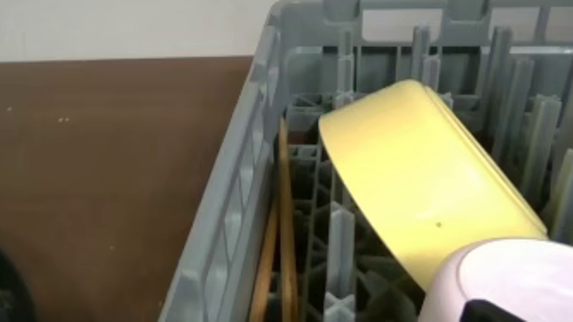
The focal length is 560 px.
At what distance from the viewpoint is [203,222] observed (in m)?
0.23

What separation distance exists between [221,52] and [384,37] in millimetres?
217

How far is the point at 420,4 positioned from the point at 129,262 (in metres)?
0.30

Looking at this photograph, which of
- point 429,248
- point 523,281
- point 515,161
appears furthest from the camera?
point 515,161

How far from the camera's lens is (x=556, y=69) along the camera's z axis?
1.399 feet

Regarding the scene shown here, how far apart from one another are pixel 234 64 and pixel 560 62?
1.024ft

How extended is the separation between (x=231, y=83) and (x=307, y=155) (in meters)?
0.18

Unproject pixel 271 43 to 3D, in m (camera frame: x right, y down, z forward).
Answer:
(-0.012, -0.083, 0.397)

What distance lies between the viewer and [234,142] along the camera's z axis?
11.13 inches

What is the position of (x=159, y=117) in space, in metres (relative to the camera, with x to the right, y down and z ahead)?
(-0.122, -0.041, 0.519)

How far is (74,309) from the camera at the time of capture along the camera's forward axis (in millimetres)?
324

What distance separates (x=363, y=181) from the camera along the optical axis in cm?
23.9

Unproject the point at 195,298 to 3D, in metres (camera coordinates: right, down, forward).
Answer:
(-0.033, 0.049, 0.200)

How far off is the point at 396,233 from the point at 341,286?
1.81 inches

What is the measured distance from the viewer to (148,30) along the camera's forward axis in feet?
2.02

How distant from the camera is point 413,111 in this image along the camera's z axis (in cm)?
25.1

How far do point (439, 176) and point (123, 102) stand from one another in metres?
0.39

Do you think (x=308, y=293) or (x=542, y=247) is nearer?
(x=542, y=247)

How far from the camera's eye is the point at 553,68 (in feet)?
1.40

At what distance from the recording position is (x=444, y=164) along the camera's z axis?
0.23 meters

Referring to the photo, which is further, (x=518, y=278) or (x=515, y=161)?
(x=515, y=161)

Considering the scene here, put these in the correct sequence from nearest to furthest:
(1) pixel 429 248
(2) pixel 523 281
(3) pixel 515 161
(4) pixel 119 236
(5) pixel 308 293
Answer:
(2) pixel 523 281
(1) pixel 429 248
(5) pixel 308 293
(4) pixel 119 236
(3) pixel 515 161

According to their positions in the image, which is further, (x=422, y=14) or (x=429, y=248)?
(x=422, y=14)
